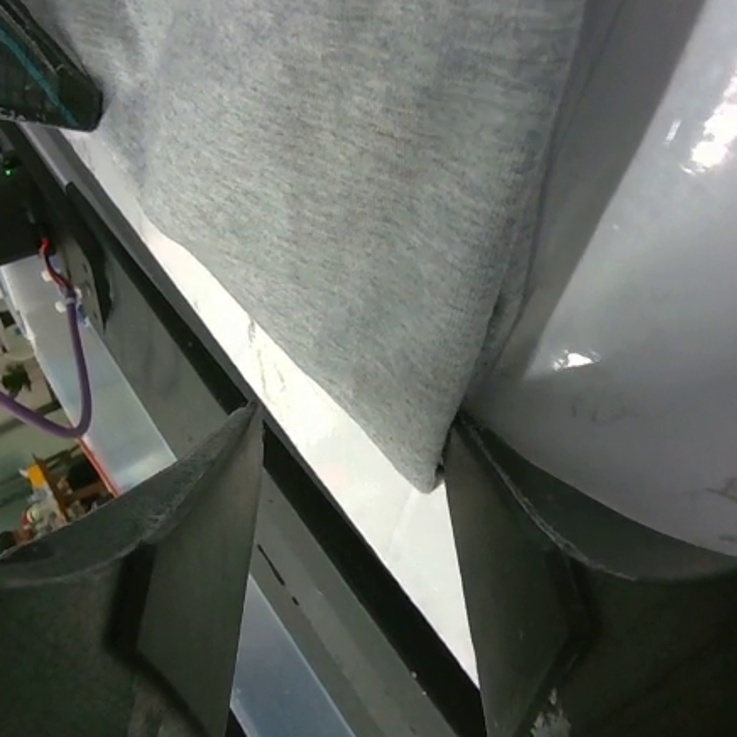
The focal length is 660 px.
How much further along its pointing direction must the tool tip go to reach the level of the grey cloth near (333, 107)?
Roughly 2.4 centimetres.
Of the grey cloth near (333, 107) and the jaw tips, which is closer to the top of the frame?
The grey cloth near (333, 107).
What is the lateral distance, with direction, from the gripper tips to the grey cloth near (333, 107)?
0.3 centimetres left.
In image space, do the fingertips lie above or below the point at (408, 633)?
Above.
